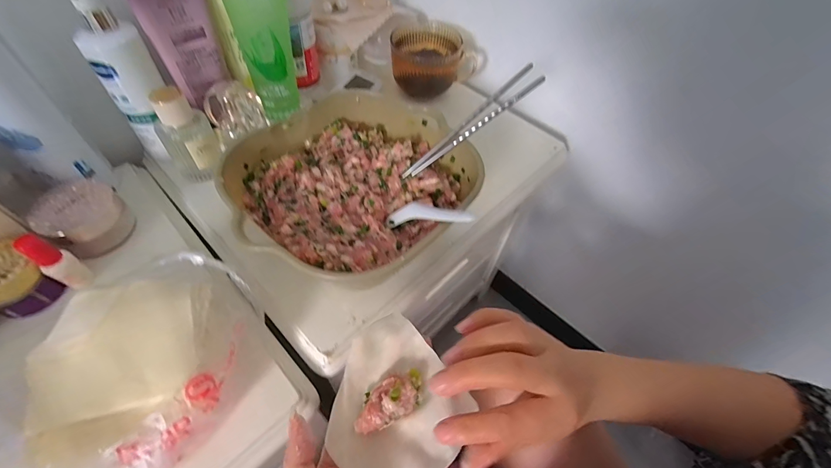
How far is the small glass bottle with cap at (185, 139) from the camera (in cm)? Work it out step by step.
Endpoints: (156, 88), (211, 178)
Real size ≈ 11.5 cm
Size in the image = √((211 − 156)² + (178 − 88)²) = 105 px
Focal length ≈ 360 px
Depth = focal length × real size ÷ size in the image = 360 × 11.5 ÷ 105 = 39.4 cm
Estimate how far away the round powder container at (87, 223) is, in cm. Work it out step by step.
Endpoints: (50, 189), (112, 250)
Real size ≈ 8.8 cm
Size in the image = √((112 − 50)² + (250 − 189)²) = 87 px
Depth = focal length × real size ÷ size in the image = 360 × 8.8 ÷ 87 = 36.4 cm
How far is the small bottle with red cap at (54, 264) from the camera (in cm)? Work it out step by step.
Endpoints: (13, 241), (93, 282)
Real size ≈ 8.0 cm
Size in the image = √((93 − 13)² + (282 − 241)²) = 90 px
Depth = focal length × real size ÷ size in the image = 360 × 8.0 ÷ 90 = 32.0 cm
